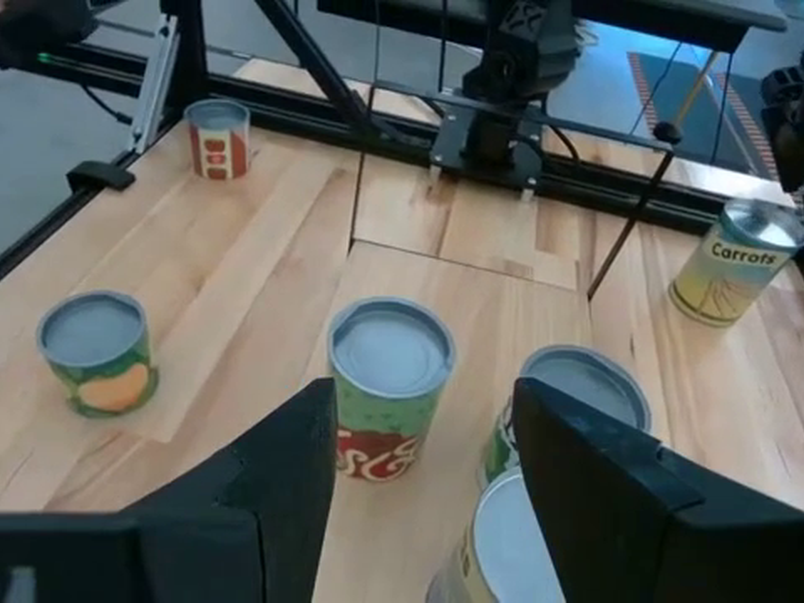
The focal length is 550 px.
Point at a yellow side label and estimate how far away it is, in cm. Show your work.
Position in the image: (729, 260)
Endpoints: (695, 318), (748, 246)
Apparent size = √((748 - 695)² + (318 - 246)²) = 89 px
True size ≈ 8.1 cm
Depth = focal length · true size / apparent size = 550 · 8.1 / 89 = 50.1 cm
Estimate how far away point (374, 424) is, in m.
0.268
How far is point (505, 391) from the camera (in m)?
0.415
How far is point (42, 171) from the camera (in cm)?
184.7
